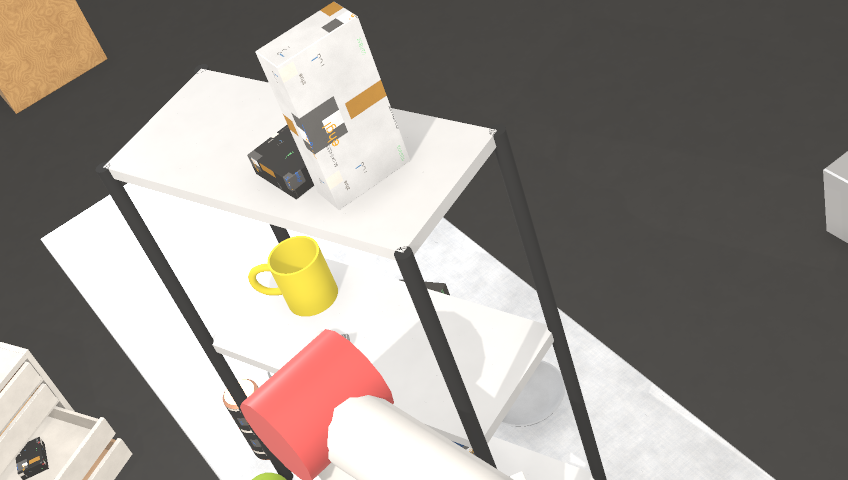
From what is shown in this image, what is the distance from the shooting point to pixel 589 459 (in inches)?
63.35

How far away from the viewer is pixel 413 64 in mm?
4062

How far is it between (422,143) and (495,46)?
2820 mm

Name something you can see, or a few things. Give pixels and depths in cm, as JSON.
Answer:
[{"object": "mug", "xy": [302, 285], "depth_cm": 152.2}]

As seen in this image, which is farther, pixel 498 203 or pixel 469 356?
pixel 498 203

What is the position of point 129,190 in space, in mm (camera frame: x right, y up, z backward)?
(-568, 96, -2394)

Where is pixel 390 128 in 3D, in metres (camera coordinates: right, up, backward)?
(-0.032, 0.108, -1.201)

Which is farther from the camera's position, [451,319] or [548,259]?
[548,259]

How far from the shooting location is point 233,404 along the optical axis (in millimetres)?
1745

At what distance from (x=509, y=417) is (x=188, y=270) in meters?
0.708

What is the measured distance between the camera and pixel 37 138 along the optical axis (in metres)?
4.347

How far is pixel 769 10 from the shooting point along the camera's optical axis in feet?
12.366

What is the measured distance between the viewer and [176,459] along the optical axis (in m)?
3.133

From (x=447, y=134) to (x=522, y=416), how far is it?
2.077 ft

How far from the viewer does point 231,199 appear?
1.269m

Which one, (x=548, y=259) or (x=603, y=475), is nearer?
(x=603, y=475)

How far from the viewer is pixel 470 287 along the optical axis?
77.61 inches

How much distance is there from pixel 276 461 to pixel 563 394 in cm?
41.3
